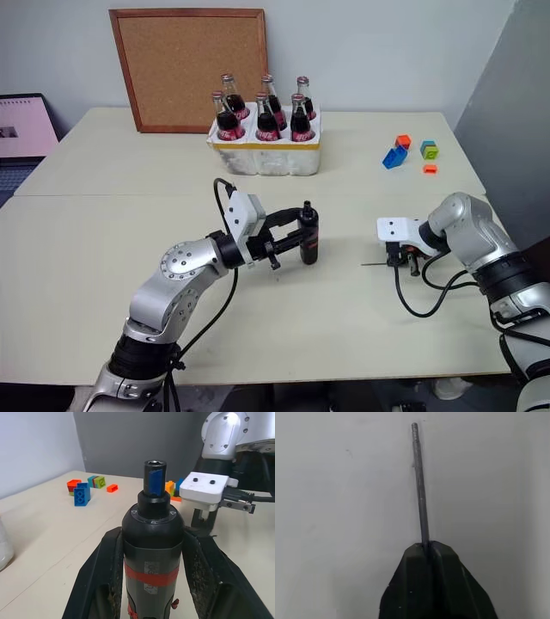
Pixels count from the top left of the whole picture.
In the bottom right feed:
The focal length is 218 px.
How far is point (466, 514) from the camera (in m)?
0.104
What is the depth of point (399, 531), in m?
0.104
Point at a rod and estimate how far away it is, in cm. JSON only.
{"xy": [419, 479], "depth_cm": 10.1}
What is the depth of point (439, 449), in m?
0.100
